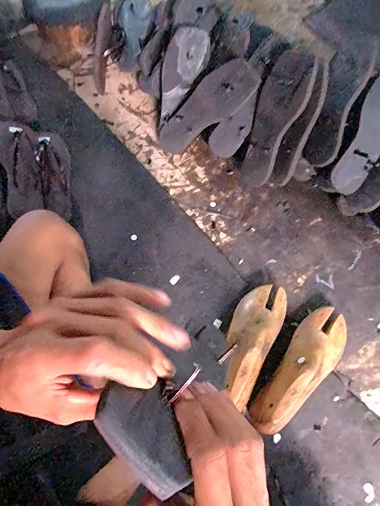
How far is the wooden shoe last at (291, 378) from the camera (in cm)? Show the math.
Edge pixels: (334, 309), (260, 433)
True size ~ 22.8 cm
Apparent size = sqrt((334 - 260)**2 + (433 - 309)**2) = 144 px
Focal length ~ 320 px
Depth = focal length * true size / apparent size = 320 * 22.8 / 144 = 50.7 cm
